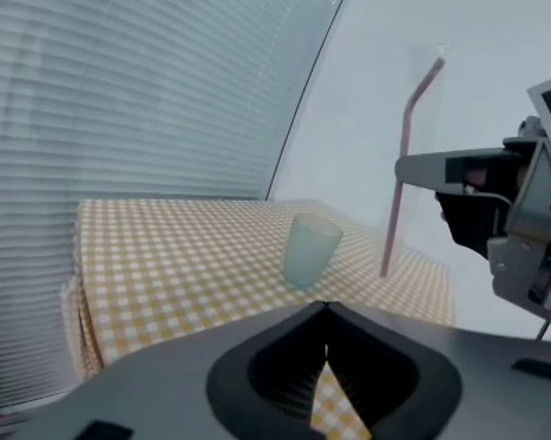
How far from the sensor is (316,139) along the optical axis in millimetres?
738

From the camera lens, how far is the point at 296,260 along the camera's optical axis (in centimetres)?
29.5

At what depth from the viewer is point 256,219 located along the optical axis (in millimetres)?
525

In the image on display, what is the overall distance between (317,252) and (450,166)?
201mm

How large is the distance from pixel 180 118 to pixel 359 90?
23.27 inches

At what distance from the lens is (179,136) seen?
440 mm

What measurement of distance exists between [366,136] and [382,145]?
7.0cm

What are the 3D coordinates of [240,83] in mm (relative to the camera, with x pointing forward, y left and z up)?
(464, 99, 335)

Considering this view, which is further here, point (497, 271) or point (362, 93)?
point (362, 93)

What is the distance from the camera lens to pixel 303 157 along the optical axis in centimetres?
74.5

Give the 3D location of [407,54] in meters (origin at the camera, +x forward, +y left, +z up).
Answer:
(0.475, -0.414, 0.549)

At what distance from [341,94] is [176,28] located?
1.911 ft

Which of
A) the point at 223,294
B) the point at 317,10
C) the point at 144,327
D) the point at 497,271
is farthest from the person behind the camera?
the point at 317,10

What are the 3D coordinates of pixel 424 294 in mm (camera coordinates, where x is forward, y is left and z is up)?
(372, -314, -170)

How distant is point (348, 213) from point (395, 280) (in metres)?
0.394

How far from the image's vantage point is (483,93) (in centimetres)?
36.7

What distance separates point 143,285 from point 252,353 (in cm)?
22.3

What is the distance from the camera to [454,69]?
40.2cm

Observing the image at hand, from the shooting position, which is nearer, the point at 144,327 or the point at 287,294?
the point at 144,327

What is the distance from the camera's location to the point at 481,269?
478 mm

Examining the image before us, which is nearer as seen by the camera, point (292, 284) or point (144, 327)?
point (144, 327)

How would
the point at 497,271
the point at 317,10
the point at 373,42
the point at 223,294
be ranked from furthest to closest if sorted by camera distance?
the point at 373,42
the point at 317,10
the point at 223,294
the point at 497,271

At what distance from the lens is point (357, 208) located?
28.71 inches
